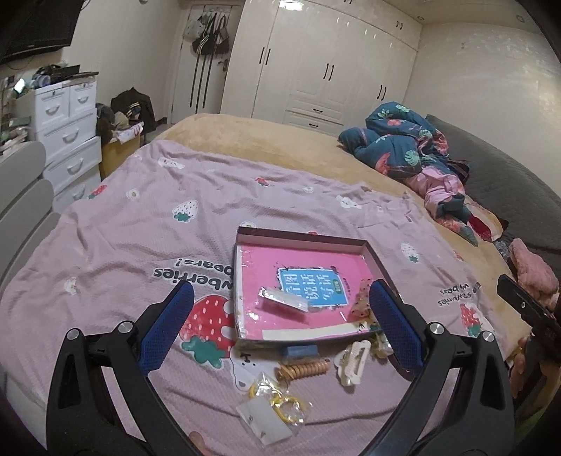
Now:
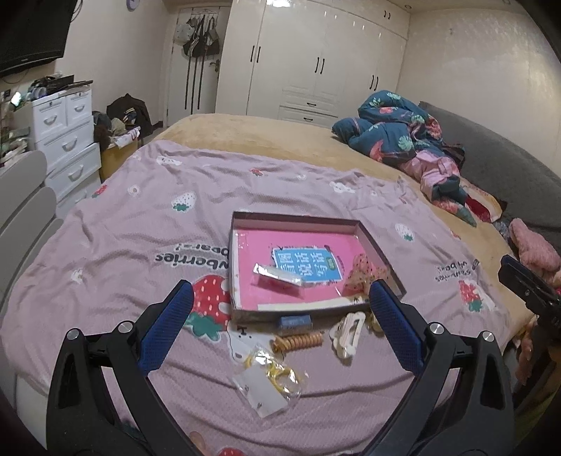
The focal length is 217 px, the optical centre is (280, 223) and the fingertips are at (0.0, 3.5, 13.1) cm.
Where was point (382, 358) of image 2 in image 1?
[384, 385]
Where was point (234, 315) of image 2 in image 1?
[238, 343]
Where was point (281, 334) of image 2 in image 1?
[286, 363]
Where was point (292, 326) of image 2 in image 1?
[299, 357]
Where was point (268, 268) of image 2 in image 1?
[274, 291]
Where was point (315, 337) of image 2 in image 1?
[320, 366]
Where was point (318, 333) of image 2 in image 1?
[323, 361]
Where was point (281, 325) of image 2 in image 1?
[287, 355]
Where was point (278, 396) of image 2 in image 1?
[282, 425]
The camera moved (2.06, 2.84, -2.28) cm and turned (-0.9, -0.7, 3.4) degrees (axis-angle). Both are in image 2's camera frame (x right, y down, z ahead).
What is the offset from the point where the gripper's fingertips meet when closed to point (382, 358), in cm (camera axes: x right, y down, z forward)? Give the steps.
Same point in image 1: (384, 385)
Lens distortion: too large to triangulate
Depth ≈ 25.8 cm
Right of the camera ≈ 15.7 cm
Down from the camera ≈ 20.8 cm
From the fingertips = (right, down, depth) - fingertips = (15.7, 20.8, 25.8) - (0.0, 3.5, 13.1) = (15.7, 17.3, 12.7) cm
Would closing now pinch that exact spot? no
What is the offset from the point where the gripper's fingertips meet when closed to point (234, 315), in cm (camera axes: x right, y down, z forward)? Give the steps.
Same point in image 1: (238, 343)
Lens distortion: too large to triangulate
Depth ≈ 26.7 cm
Right of the camera ≈ -6.1 cm
Down from the camera ≈ 12.3 cm
From the fingertips = (right, down, depth) - fingertips = (-6.1, 12.3, 26.7) - (0.0, 3.5, 13.1) = (-6.1, 8.8, 13.6) cm
Would closing now pinch that exact spot? no
